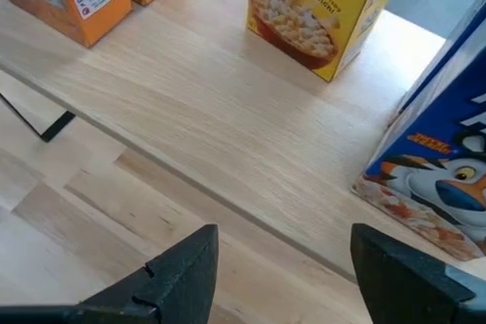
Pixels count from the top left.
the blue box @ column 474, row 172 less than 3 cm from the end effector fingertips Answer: no
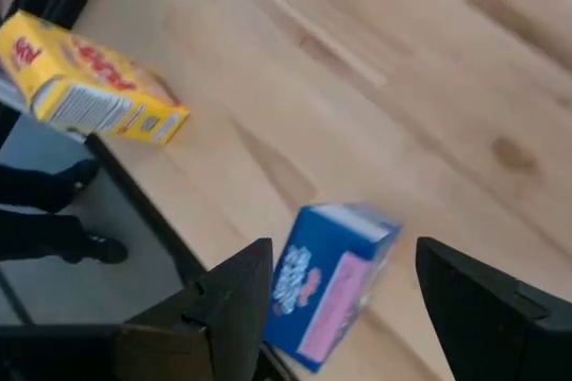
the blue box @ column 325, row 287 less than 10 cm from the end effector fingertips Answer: yes
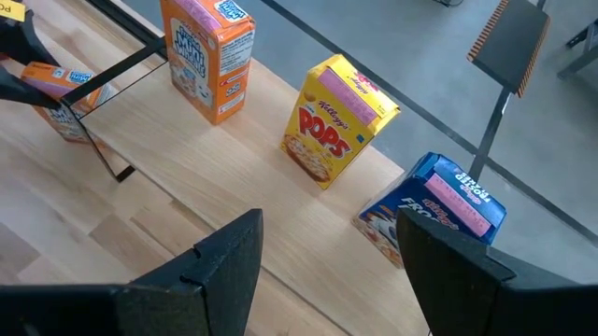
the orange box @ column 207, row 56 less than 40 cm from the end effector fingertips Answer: yes
